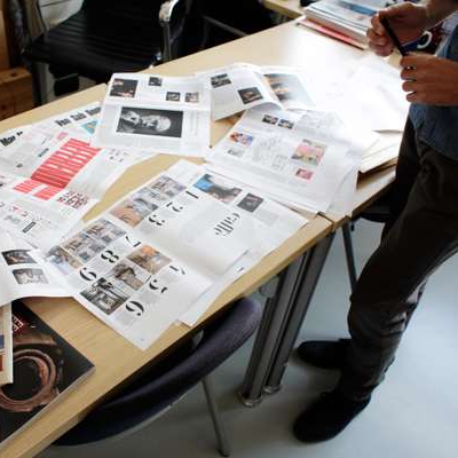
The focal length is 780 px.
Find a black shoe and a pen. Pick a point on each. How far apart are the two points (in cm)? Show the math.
Black shoe: at (326, 417), depth: about 245.3 cm
Pen: at (393, 36), depth: about 210.2 cm
Gap in the image plane: about 112.3 cm
Depth gap = 245.3 - 210.2 = 35.1 cm
Straight-line distance = sqrt(gap in the image plane^2 + depth gap^2) = sqrt(112.3^2 + 35.1^2) = 117.7 cm
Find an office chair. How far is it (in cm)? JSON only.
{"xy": [172, 381], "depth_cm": 159.1}
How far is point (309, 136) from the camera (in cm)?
215.9
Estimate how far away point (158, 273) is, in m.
1.767
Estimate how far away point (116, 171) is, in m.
2.020
